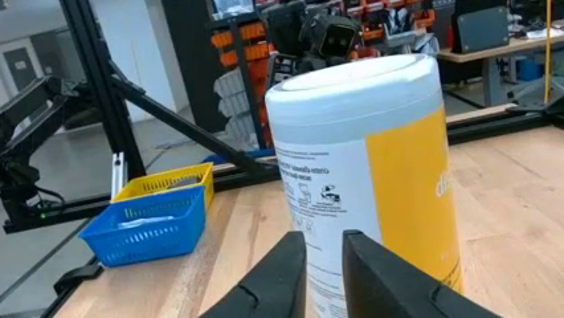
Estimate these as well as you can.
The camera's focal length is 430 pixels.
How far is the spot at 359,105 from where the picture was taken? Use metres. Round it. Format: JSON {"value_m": 0.22}
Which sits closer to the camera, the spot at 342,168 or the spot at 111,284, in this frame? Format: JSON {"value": "spot at 342,168"}
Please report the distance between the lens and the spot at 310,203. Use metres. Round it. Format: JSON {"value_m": 0.25}
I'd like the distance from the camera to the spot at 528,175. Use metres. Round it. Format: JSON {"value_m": 0.56}
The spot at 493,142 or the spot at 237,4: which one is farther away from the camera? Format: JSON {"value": "spot at 237,4"}
